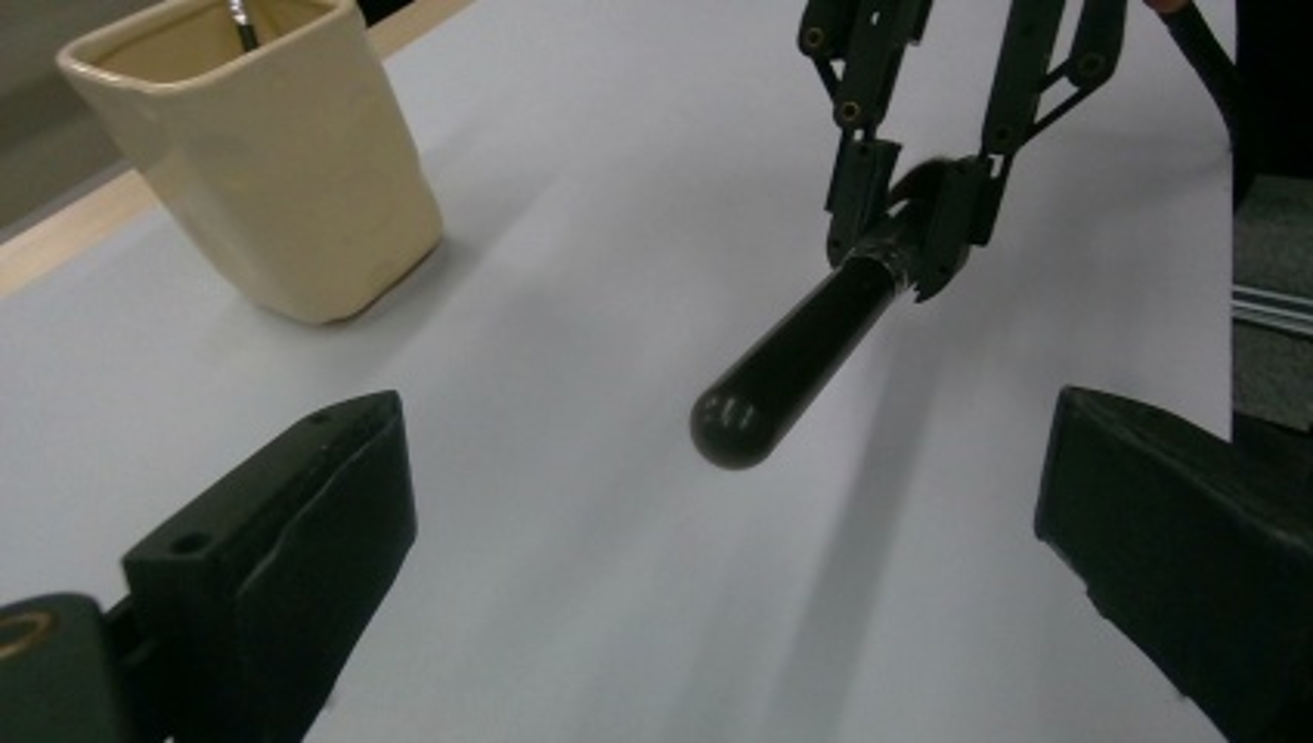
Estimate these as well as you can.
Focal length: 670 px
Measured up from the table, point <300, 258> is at four centimetres.
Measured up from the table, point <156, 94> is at eleven centimetres.
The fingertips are ten centimetres off the table.
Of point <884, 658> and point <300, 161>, point <884, 658> is lower.
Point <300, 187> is seven centimetres above the table.
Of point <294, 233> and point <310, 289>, point <310, 289> is lower.
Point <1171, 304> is zero centimetres above the table.
